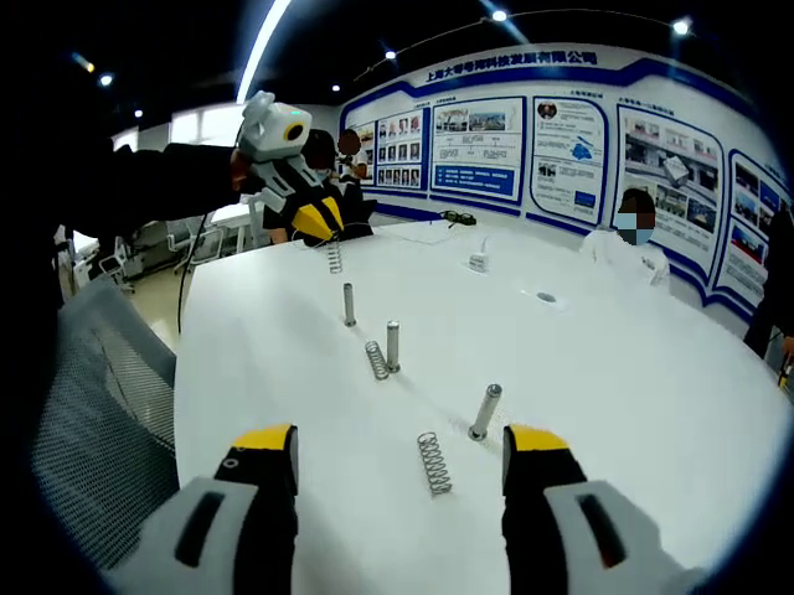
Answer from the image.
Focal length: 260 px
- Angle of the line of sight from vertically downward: 64°
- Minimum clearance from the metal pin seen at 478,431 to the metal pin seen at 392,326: 10.1 cm
